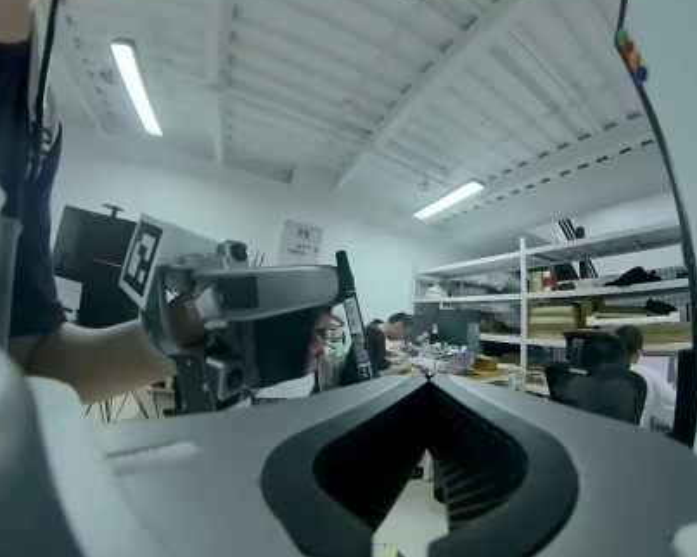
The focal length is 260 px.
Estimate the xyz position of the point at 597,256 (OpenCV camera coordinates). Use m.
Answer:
(2.305, -0.151, 1.734)

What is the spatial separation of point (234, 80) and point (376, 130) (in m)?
1.352

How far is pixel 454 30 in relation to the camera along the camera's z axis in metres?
1.104

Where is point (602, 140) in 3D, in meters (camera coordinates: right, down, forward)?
(2.140, -1.199, 1.371)

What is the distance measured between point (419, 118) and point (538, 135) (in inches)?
44.75

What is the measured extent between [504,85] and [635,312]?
196.8 centimetres

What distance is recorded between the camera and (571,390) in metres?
0.824

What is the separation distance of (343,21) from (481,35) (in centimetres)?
88.5

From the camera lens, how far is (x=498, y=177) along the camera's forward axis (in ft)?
8.356

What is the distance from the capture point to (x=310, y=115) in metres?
2.257

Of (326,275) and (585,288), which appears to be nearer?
(326,275)

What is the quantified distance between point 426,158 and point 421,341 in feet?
6.610

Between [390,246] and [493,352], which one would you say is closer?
[493,352]

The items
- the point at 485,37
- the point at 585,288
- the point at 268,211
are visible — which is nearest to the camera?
the point at 485,37

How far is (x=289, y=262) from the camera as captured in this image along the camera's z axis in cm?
311.5

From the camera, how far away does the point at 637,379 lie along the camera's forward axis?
0.537 meters

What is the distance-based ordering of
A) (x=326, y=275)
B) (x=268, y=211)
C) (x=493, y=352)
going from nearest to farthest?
(x=326, y=275) → (x=493, y=352) → (x=268, y=211)

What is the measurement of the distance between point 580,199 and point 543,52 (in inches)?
66.35

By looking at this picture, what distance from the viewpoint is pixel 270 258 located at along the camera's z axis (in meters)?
3.158

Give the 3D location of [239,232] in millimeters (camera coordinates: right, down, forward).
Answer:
(-1288, -508, 3106)

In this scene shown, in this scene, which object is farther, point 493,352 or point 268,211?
point 268,211

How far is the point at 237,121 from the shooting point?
2.556m

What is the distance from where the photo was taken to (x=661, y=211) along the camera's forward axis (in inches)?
71.09
